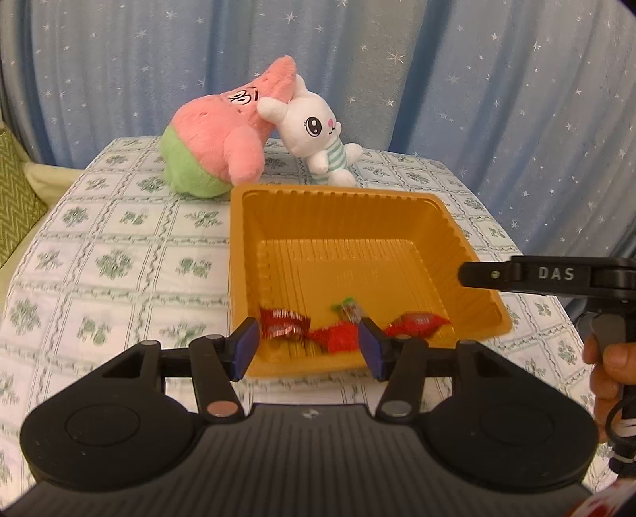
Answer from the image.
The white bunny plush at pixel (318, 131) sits 40 cm from the camera.
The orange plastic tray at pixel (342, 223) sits 36 cm from the camera.
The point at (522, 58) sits 50 cm from the camera.
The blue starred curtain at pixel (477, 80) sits 55 cm from the camera.
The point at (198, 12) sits 51 cm from the camera.
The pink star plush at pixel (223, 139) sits 34 cm from the camera.
